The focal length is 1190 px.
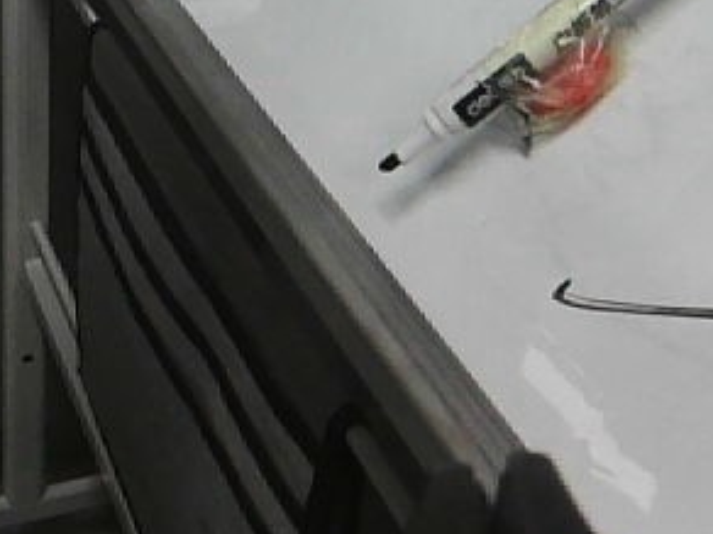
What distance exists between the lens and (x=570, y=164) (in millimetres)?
363

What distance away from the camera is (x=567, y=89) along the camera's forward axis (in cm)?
36.5

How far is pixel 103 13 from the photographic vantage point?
612 mm

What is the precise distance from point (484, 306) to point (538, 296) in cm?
1.8

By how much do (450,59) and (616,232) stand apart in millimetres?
108

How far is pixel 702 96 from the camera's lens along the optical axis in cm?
34.5

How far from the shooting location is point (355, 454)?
0.415 m

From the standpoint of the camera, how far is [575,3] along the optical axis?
359mm

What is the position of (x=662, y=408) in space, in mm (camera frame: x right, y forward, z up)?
(80, 309, -37)

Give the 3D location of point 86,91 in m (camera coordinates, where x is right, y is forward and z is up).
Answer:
(-0.156, 0.719, 0.103)

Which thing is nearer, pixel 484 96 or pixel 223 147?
pixel 484 96

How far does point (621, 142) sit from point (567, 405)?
84 millimetres

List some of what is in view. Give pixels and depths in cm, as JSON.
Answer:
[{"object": "marker", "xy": [560, 32], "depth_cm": 36.0}]

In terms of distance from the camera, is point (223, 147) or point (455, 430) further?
point (223, 147)

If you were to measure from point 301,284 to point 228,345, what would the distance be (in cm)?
12.8

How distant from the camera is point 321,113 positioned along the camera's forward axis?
0.449m

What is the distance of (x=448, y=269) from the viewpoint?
14.75 inches

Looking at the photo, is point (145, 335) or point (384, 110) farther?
point (145, 335)
